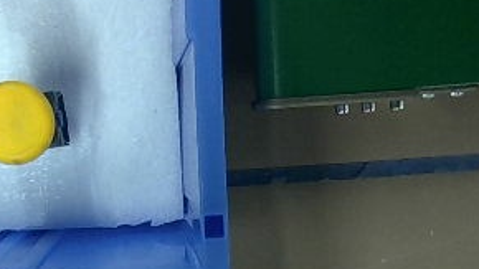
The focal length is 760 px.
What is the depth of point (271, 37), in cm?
38.9
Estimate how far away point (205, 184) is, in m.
0.334
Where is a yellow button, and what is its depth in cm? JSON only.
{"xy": [14, 116], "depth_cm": 35.4}
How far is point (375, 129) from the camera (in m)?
0.459
